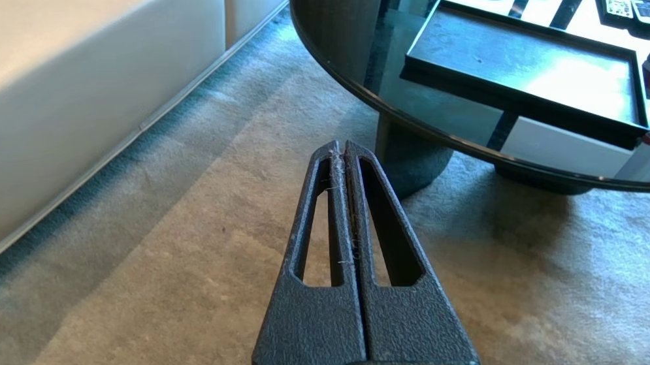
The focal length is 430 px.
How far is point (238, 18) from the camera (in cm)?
122.8
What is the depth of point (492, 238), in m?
1.01
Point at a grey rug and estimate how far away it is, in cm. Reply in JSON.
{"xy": [114, 308], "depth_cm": 84.9}
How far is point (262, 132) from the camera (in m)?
1.23
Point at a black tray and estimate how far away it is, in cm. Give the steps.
Position in the image: (558, 78)
Opposite edges: (419, 33), (644, 104)
Size in the image = √((644 - 419)² + (104 - 33)²) = 236 px
Actual size ≈ 36.5 cm
Depth = focal length · actual size / size in the image = 430 · 36.5 / 236 = 66.5 cm
